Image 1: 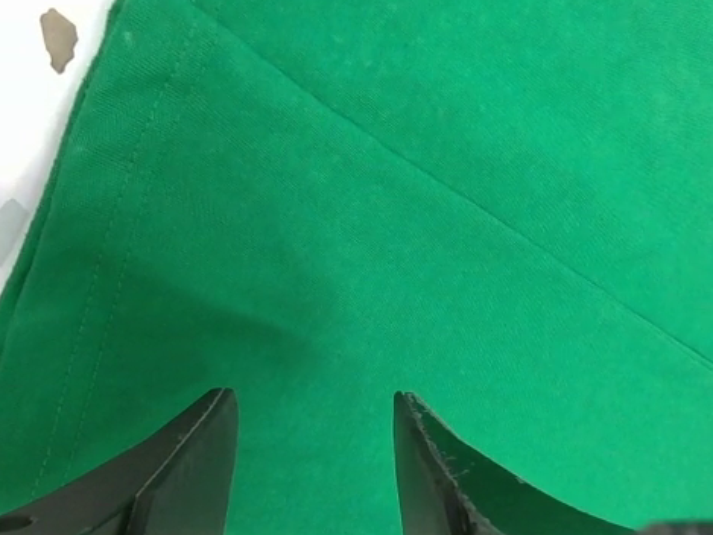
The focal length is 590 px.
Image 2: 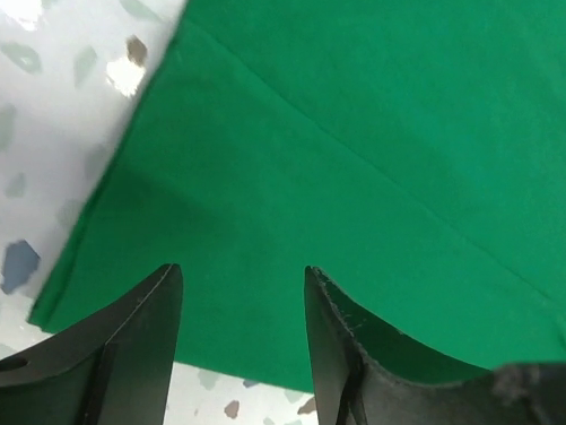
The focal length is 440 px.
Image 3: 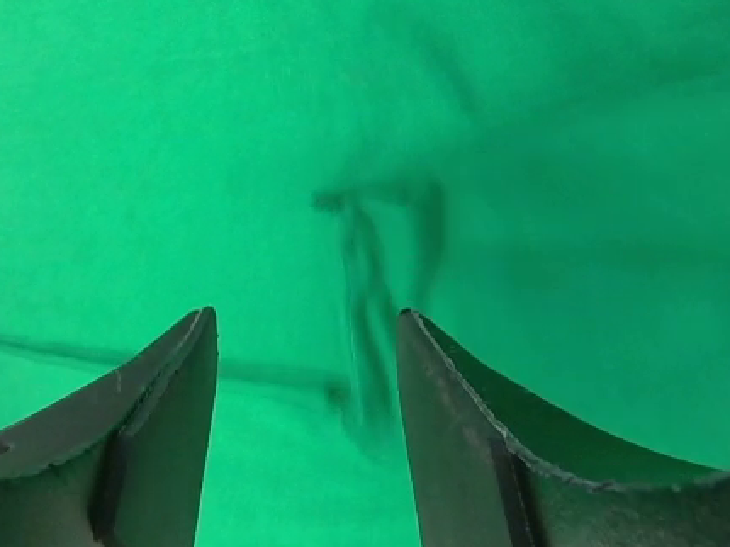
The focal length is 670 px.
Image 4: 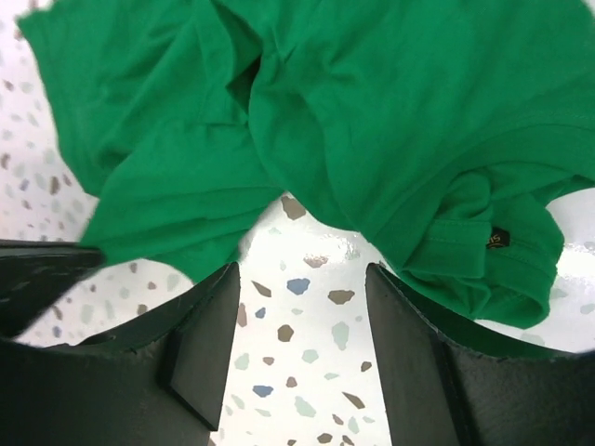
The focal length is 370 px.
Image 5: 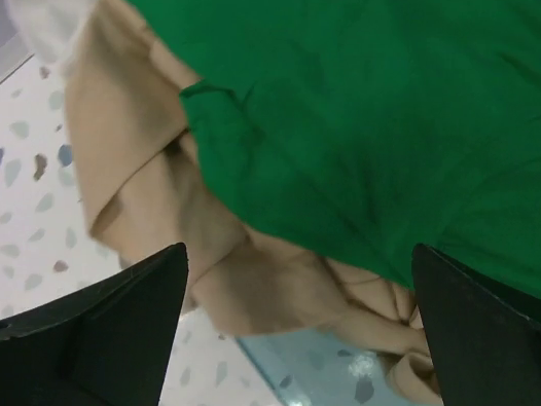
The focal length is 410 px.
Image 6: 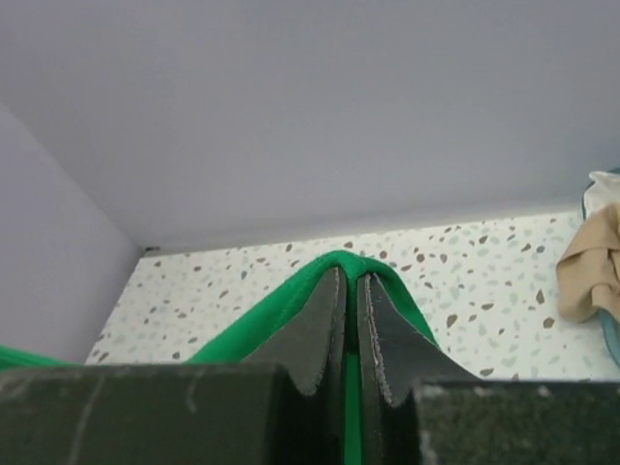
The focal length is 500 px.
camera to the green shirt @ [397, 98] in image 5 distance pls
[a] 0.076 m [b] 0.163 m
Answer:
[b]
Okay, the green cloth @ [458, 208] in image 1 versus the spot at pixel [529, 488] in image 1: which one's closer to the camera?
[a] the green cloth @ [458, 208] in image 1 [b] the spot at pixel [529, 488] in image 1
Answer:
[b]
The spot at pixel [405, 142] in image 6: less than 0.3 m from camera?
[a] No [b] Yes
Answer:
[a]
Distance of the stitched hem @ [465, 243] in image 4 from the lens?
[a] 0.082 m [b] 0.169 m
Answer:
[b]
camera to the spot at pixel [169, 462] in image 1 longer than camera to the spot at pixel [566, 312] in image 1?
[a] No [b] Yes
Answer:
[a]
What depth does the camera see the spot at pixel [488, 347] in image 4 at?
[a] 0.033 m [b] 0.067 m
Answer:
[b]
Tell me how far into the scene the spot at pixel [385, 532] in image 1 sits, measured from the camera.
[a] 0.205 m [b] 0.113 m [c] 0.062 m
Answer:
[a]
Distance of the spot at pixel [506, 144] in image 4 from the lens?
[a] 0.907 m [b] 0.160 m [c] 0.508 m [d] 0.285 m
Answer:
[b]
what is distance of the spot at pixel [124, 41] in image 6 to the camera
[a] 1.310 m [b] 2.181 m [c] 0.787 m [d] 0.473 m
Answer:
[c]
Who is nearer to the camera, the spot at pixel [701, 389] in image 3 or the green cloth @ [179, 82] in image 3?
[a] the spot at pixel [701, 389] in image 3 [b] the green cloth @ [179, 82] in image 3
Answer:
[a]
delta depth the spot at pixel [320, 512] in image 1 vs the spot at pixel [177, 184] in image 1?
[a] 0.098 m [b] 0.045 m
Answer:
[b]
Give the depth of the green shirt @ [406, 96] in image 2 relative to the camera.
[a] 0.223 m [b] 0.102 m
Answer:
[a]
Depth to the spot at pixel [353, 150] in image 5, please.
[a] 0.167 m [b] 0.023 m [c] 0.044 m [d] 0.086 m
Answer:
[a]
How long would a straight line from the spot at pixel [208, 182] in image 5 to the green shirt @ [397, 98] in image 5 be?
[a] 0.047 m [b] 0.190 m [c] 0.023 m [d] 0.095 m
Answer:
[d]
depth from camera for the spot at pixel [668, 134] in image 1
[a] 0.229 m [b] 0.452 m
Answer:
[a]
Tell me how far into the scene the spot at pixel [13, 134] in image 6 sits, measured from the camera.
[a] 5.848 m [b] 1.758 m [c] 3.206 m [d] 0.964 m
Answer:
[d]
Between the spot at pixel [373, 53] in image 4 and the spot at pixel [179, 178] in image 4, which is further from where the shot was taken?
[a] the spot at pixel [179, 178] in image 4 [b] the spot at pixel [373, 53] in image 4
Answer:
[a]
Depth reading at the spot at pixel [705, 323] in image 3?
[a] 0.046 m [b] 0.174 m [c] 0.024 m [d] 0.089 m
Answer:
[b]
